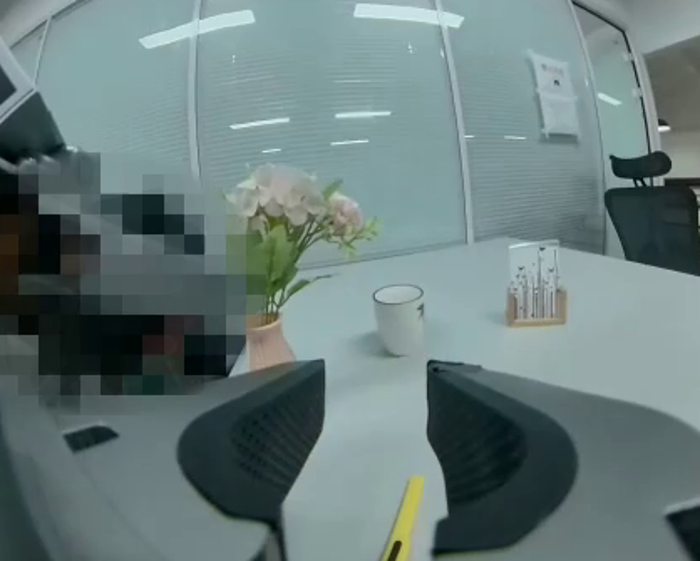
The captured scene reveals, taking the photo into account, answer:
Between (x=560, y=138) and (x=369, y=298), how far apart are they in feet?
4.539

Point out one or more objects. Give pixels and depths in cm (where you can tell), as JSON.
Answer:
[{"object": "white mug", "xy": [399, 319], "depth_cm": 36.1}, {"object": "knife", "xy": [399, 531]}]

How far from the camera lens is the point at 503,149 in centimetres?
96.2

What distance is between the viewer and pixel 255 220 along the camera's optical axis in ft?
0.734

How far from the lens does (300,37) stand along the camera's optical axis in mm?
746

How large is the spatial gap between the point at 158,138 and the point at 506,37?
5.709 ft

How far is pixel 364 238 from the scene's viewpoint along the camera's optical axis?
248 mm

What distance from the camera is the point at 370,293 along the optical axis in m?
0.669

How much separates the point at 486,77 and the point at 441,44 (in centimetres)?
27.0

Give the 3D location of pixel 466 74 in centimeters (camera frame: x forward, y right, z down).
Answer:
(84.3, 52.4, -92.2)

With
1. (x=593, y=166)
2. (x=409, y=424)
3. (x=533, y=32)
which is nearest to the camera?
(x=409, y=424)

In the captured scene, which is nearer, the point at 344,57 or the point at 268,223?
the point at 268,223

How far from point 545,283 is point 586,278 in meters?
0.271

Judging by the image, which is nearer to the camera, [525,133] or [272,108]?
[272,108]

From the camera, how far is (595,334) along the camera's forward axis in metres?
0.308

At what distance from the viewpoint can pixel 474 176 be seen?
3.231ft

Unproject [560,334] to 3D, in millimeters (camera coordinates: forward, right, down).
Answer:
(339, 339, 100)

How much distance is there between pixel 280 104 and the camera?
829 millimetres
